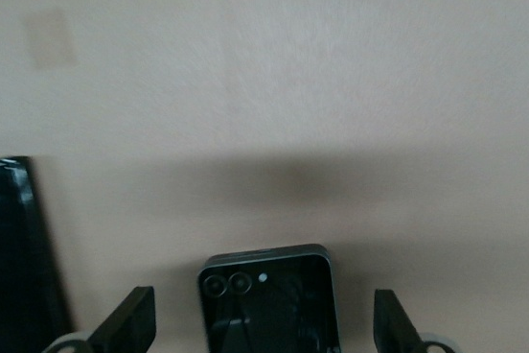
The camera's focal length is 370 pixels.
Depth-wise, along the approach, the phone located at [267, 300] lies in front of the fingers by 2.6cm.
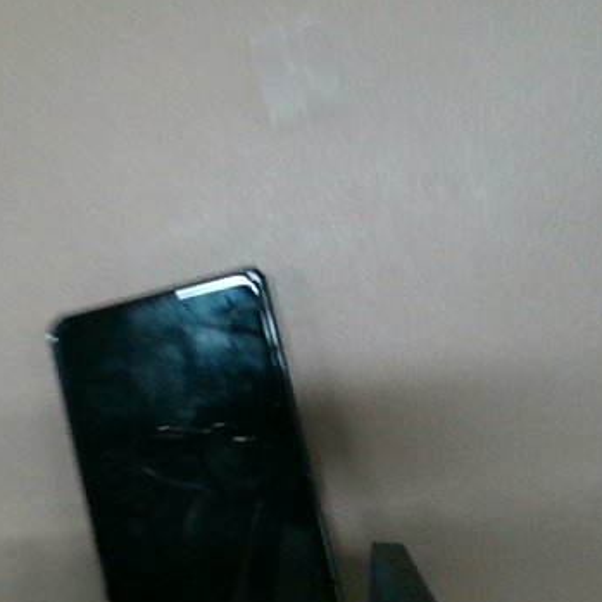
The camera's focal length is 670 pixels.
Depth-wise, along the approach, the phone located at [216, 559] lies in front of the fingers by 3.4cm.
